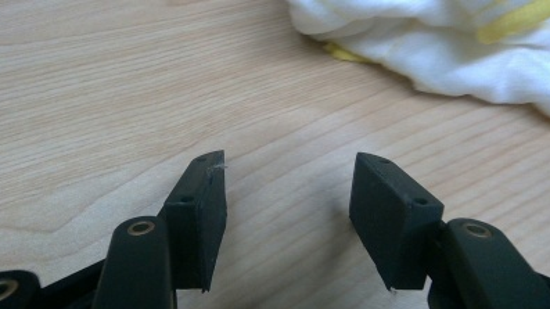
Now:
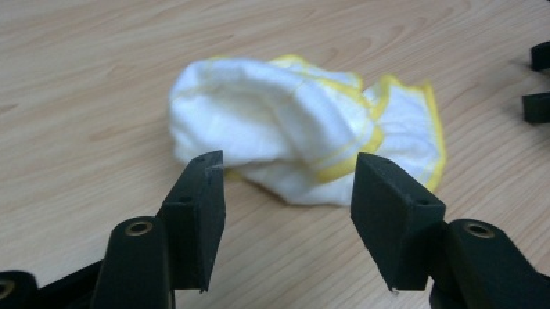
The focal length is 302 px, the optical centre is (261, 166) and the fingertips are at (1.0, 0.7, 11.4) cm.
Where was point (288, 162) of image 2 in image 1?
[432, 27]
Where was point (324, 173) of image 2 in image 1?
[490, 27]
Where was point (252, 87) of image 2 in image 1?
out of view
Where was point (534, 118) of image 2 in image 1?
out of view
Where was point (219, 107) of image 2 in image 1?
out of view
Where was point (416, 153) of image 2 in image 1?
out of view
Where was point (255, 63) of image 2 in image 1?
out of view
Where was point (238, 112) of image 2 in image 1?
out of view
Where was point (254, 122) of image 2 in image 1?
out of view
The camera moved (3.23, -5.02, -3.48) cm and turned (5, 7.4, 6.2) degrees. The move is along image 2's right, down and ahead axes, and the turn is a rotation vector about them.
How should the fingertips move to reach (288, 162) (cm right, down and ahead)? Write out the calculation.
Same point in image 1: (432, 27)
Lens distortion: small
Without the rotation = (432, 27) rotated by (-5, -7.4, -6.2) degrees = (366, 51)
Parallax in y = 51 - 162 = -111 px
Pixels from centre = 51 - 166 = -115 px
Depth = (focal length * move down - pixels from centre * move ahead) / parallax = (302 * (-5.02) - (-115) * (-3.48)) / (-111) = (-1516.04 - 400.2) / (-111) = -1916.24 / (-111) = 17.3 cm
Right of the camera = (x - centre x) * depth / focal length = (288 - 261) * 17.3 / 302 = 1.5 cm
Down from the camera = (y - centre y) * depth / focal length = (162 - 166) * 17.3 / 302 = -0.2 cm
From the fingertips = (right, down, depth) - fingertips = (1.5, -0.2, 17.3) - (1.0, 0.7, 11.4) = (0.5, -0.9, 5.9) cm
If I closed now, would that point be between the fingertips? no
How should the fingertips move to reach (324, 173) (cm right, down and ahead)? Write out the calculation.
Same point in image 1: (490, 27)
Lens distortion: small
Without the rotation = (490, 27) rotated by (-5, -7.4, -6.2) degrees = (414, 48)
Parallax in y = 48 - 173 = -125 px
Pixels from centre = 48 - 166 = -118 px
Depth = (focal length * move down - pixels from centre * move ahead) / parallax = (302 * (-5.02) - (-118) * (-3.48)) / (-125) = (-1516.04 - 410.64) / (-125) = -1926.68 / (-125) = 15.4 cm
Right of the camera = (x - centre x) * depth / focal length = (324 - 261) * 15.4 / 302 = 3.2 cm
Down from the camera = (y - centre y) * depth / focal length = (173 - 166) * 15.4 / 302 = 0.4 cm
From the fingertips = (right, down, depth) - fingertips = (3.2, 0.4, 15.4) - (1.0, 0.7, 11.4) = (2.2, -0.3, 4.0) cm
If I closed now, would that point be between the fingertips? no
